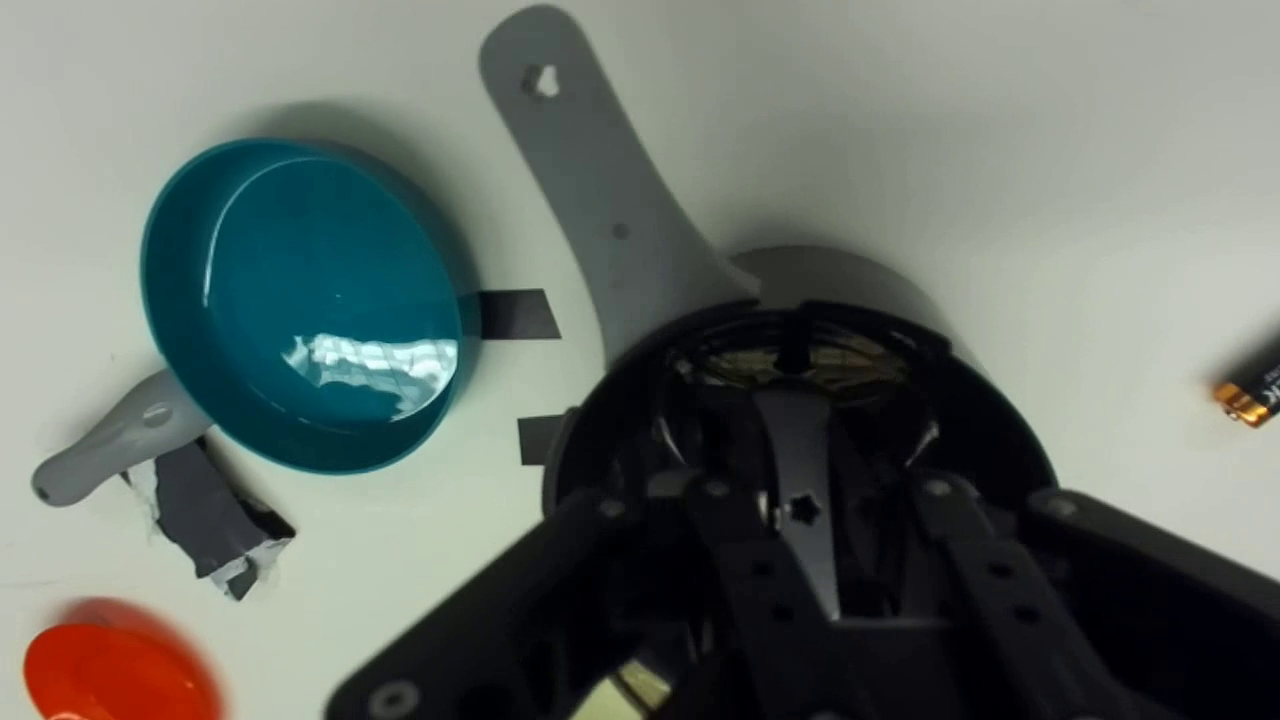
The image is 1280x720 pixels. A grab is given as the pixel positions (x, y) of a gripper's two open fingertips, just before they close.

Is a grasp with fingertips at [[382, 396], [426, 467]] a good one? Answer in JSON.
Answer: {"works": true}

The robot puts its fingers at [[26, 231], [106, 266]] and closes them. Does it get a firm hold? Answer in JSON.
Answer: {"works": false, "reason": "misses"}

